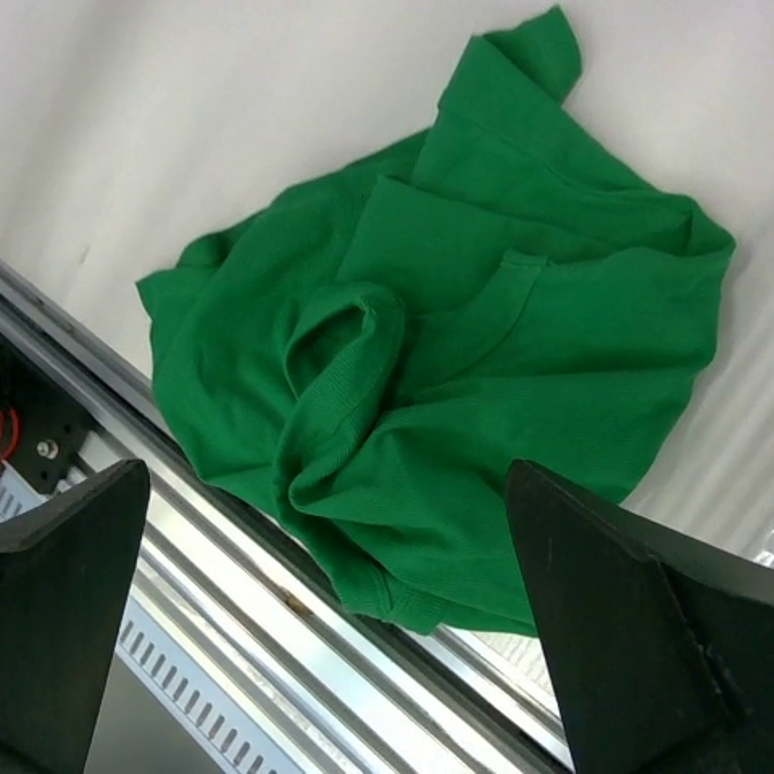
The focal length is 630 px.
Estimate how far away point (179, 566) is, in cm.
40.5
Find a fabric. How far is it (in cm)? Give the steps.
Position in the image: (481, 297)
Edges: (265, 511), (682, 197)
Apparent size = √((682 - 265)² + (511 - 197)²) = 522 px
Actual size ≈ 26.3 cm
Distance = focal length × actual size / apparent size = 630 × 26.3 / 522 = 31.7 cm
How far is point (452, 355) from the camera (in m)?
0.317
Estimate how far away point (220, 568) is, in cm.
39.1
